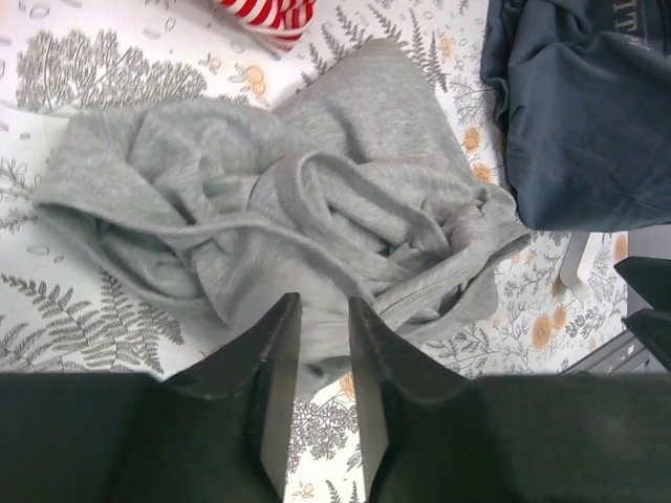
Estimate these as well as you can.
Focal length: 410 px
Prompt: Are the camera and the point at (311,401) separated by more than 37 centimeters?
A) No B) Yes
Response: A) No

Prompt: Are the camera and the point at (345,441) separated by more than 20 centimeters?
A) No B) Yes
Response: B) Yes

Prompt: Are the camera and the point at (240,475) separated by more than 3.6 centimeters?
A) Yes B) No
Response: A) Yes

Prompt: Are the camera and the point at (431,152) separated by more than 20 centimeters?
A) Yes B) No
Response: A) Yes

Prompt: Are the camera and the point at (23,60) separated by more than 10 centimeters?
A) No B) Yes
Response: B) Yes

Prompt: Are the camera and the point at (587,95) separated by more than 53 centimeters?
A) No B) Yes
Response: A) No

